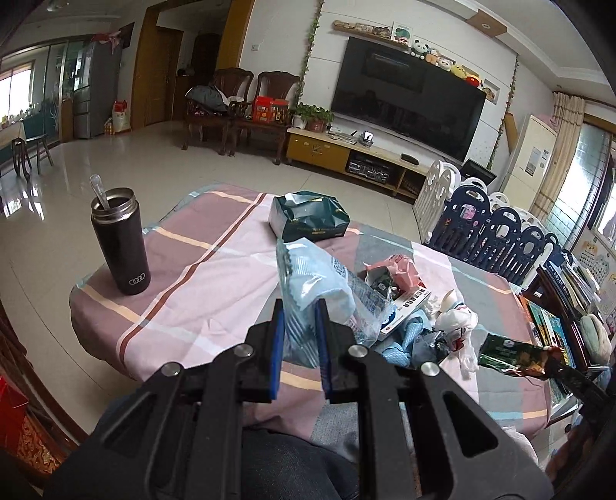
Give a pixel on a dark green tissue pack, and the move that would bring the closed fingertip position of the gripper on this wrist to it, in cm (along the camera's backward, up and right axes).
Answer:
[308,217], offset (-34.7, 9.5, 2.1)

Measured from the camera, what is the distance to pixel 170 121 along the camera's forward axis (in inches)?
145.95

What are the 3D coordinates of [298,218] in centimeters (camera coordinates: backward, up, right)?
(-46.6, 5.6, 0.0)

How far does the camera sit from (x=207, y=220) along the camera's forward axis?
50.0 centimetres

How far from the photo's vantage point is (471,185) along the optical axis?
4.125 ft

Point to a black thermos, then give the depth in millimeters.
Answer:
(121, 240), 245 millimeters

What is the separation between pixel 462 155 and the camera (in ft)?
7.014

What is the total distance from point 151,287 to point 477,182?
2702mm

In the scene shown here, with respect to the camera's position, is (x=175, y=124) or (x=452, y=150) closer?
(x=452, y=150)

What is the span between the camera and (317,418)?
0.222 metres

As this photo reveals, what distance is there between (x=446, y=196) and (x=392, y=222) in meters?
0.539

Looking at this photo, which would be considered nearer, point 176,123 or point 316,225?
point 316,225

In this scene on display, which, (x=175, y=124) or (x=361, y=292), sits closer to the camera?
(x=361, y=292)

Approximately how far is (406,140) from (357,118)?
0.618 metres

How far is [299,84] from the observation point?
2.254 metres

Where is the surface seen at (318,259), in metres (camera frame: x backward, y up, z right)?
(-0.140, -0.007, 0.012)

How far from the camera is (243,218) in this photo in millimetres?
533

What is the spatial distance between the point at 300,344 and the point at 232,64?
128.40 inches

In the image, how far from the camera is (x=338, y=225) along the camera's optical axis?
511 millimetres
